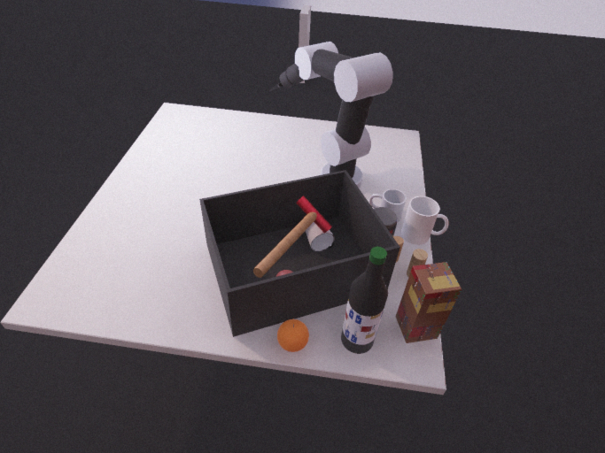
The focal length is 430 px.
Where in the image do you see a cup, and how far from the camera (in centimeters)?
[320,241], 120.7 centimeters

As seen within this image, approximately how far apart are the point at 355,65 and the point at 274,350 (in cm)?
71.5

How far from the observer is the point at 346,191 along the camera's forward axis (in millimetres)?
1189

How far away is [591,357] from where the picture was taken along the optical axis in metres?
1.935

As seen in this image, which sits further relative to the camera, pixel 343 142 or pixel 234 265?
pixel 343 142

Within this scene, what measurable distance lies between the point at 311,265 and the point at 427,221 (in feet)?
1.096

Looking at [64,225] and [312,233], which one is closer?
[312,233]

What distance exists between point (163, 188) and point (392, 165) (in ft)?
2.510

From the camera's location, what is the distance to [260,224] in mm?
1199

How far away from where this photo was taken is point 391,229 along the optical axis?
1.138 meters

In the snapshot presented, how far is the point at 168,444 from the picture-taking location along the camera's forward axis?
160.8cm

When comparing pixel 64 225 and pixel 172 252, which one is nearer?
pixel 172 252

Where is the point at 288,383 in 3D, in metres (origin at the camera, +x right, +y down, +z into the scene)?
(-0.058, 0.647, 1.791)

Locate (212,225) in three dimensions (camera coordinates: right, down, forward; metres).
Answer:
(-0.237, -0.004, 1.137)

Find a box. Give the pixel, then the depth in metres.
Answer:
(427, 302), 0.891 metres

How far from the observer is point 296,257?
1172 mm

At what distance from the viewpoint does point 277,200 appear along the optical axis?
3.801 ft

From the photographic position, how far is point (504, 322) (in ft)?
6.715

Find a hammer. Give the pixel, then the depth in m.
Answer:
(293, 235), 1.030 m

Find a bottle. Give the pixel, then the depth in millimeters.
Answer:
(365, 305), 851 millimeters

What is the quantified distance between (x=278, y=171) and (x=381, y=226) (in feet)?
1.702
